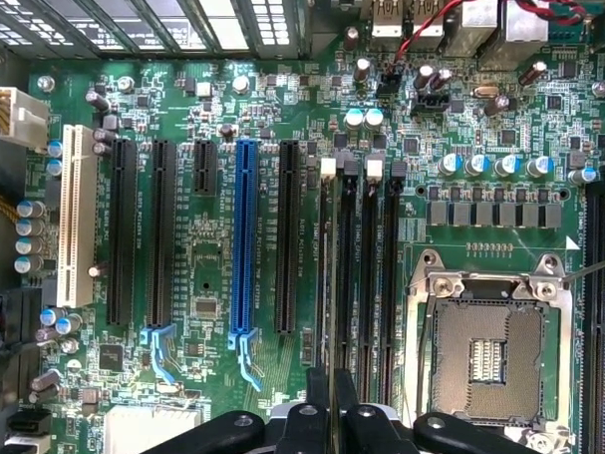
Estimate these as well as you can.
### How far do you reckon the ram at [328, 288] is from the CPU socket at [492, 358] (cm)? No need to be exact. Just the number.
8

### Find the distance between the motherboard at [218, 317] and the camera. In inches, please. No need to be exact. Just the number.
8

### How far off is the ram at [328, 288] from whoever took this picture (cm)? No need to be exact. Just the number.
19

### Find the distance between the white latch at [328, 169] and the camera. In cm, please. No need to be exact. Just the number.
17

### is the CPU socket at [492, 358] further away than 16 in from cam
no

